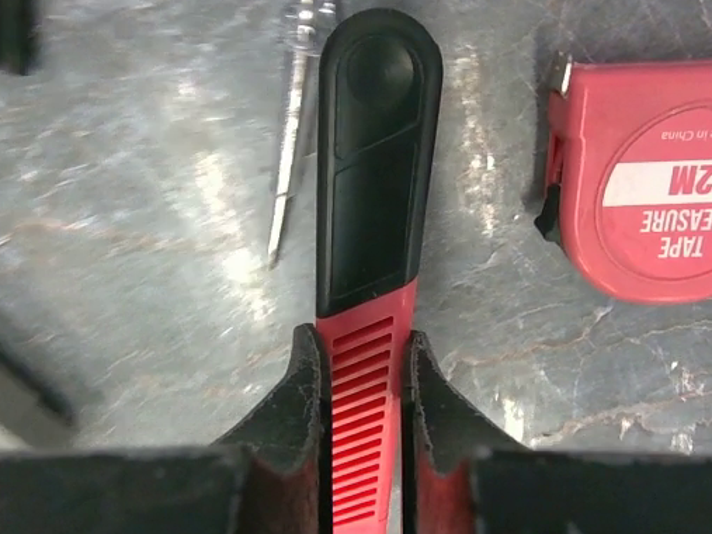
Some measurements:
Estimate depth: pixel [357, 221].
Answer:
12.3 centimetres.
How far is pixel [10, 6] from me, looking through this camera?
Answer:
12.7 centimetres.
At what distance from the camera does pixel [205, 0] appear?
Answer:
13.0 centimetres.
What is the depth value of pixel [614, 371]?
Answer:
16.8 centimetres.
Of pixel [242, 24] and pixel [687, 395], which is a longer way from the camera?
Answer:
Pixel [687, 395].
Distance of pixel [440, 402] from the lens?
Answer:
9.4 centimetres.
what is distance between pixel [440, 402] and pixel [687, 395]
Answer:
12.1 centimetres.
